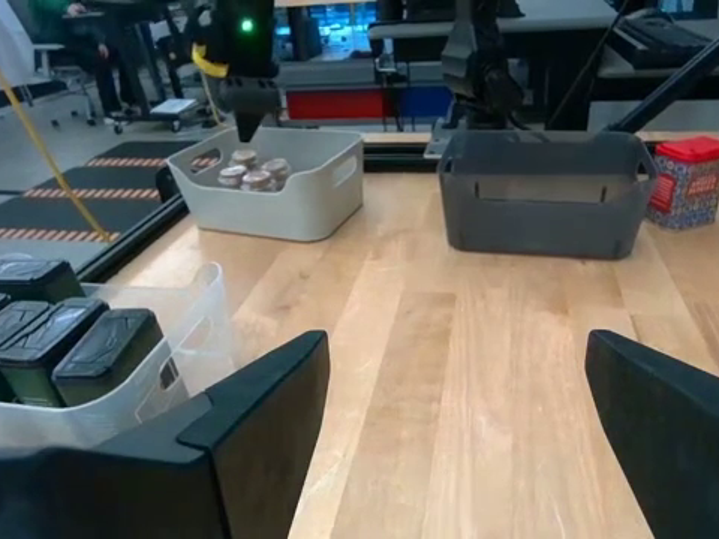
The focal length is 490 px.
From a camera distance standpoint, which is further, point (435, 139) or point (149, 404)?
point (435, 139)

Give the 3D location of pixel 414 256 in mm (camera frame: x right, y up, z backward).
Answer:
(55, 13, -482)

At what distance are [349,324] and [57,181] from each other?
145.36 inches

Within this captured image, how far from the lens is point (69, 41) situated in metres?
3.930

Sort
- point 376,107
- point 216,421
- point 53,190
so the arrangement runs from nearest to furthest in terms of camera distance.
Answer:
point 216,421
point 376,107
point 53,190

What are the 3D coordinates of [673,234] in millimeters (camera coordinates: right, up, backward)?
(319, 36, -462)

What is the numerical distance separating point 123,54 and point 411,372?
437.0 cm

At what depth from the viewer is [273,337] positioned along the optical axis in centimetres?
39.9

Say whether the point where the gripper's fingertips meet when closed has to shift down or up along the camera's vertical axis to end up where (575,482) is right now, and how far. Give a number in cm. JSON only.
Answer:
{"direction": "down", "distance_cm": 9.8}

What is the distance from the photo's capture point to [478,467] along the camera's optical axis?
272 millimetres

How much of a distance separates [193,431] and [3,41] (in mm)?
5247

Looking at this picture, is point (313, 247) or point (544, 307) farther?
point (313, 247)

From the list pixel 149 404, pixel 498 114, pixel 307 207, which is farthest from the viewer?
pixel 498 114

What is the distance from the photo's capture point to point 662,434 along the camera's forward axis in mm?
73

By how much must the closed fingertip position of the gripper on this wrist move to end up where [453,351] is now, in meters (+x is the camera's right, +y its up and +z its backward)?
(0.049, -0.041, -0.251)

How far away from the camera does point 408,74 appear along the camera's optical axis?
1015 millimetres

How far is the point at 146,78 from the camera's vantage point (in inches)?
166.06

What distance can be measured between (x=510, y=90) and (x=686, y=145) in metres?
0.226

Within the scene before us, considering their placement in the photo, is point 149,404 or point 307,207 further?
point 307,207

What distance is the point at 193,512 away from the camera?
5.8cm

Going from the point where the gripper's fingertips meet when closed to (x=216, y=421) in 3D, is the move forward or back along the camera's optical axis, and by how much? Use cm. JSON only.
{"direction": "back", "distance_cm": 3.9}

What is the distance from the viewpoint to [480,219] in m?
0.447

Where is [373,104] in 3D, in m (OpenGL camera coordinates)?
(0.071, 0.773, -2.280)

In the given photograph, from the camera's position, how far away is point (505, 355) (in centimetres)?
34.7

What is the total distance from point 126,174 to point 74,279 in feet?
11.117

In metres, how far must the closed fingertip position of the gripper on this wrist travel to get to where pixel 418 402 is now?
0.224

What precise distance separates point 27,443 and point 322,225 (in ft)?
1.045
